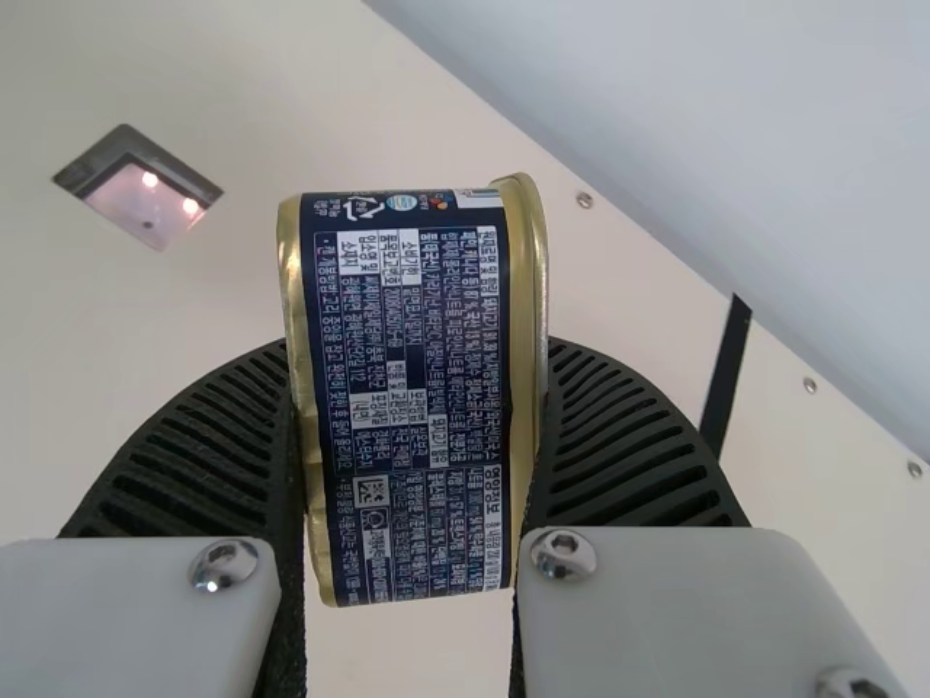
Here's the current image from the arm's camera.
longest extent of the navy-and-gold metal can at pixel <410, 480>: 7.8 cm
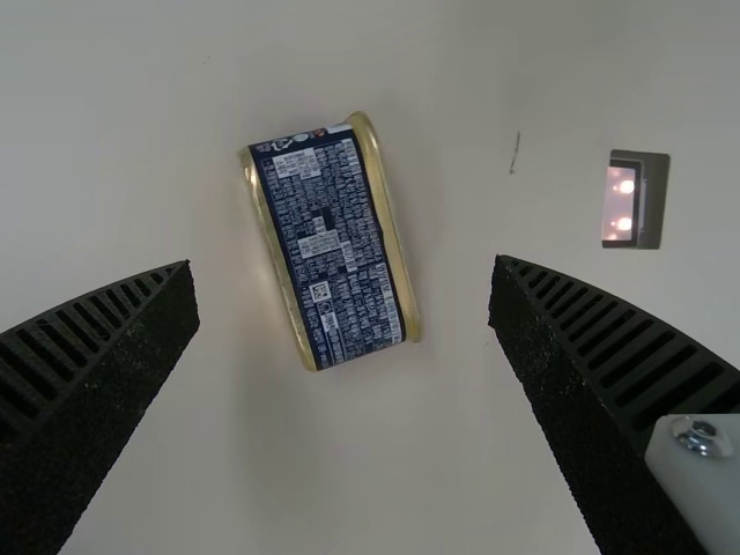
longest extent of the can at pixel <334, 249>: 9.0 cm
